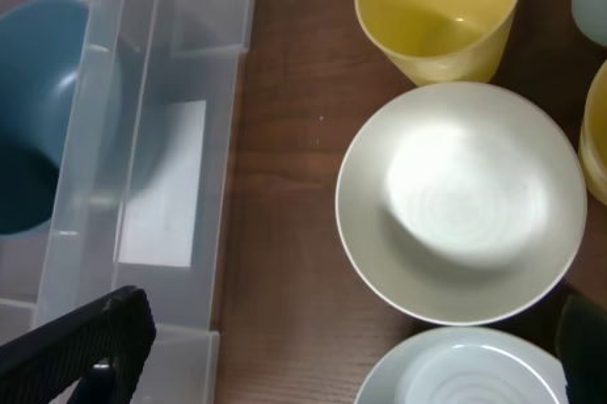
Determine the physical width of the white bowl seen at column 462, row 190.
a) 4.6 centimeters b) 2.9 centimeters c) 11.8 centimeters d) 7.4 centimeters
c
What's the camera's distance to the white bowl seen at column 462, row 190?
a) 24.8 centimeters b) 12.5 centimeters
a
